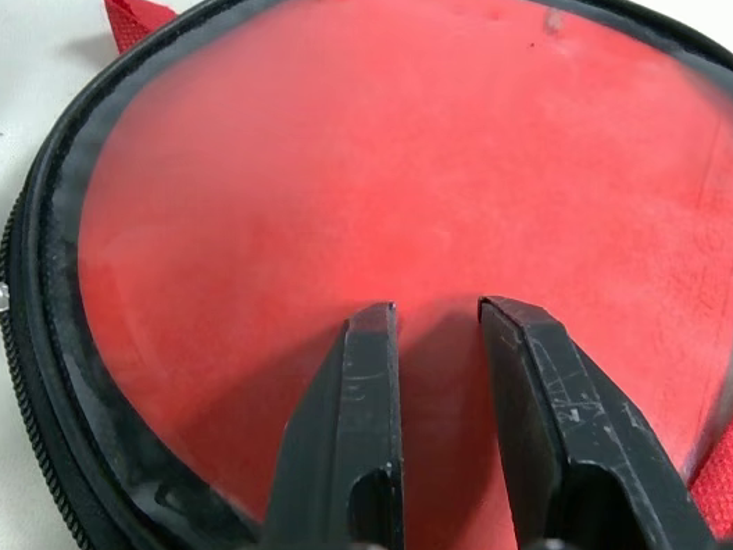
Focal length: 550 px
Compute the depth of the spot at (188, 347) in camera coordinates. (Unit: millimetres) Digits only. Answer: 98
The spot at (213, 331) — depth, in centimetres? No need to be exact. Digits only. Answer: 10
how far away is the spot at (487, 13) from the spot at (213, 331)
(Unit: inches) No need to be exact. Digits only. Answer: 4
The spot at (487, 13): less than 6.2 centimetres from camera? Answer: Nope
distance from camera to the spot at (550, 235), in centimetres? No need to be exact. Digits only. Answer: 11
